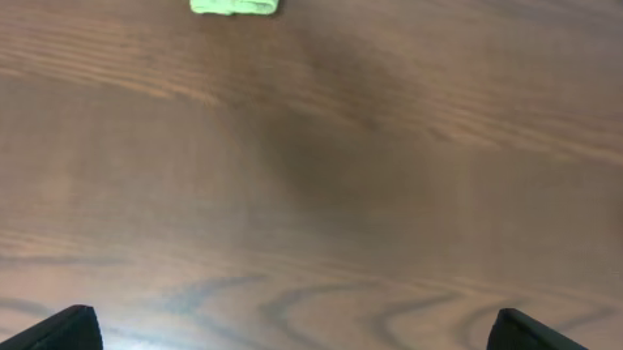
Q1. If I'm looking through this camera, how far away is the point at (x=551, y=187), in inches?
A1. 21.1

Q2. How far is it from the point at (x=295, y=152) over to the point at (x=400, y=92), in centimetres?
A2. 15.3

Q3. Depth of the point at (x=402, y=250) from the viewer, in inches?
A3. 18.8

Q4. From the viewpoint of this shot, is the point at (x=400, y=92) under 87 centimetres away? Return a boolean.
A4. true

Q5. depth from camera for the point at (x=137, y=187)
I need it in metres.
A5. 0.434

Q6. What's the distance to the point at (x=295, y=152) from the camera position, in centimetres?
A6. 47.8

